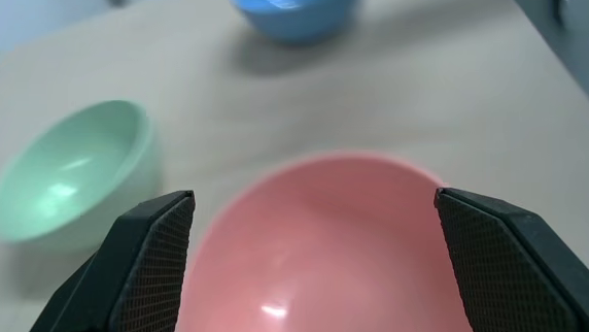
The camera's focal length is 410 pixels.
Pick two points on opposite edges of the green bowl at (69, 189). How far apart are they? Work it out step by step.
Physical span ≈ 12.7 cm
Endpoints: (8, 243), (149, 120)
Span in the image = √((149 - 8)² + (243 - 120)²) = 187 px
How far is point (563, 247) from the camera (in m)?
0.068
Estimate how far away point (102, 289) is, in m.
0.061
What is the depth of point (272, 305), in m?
0.220
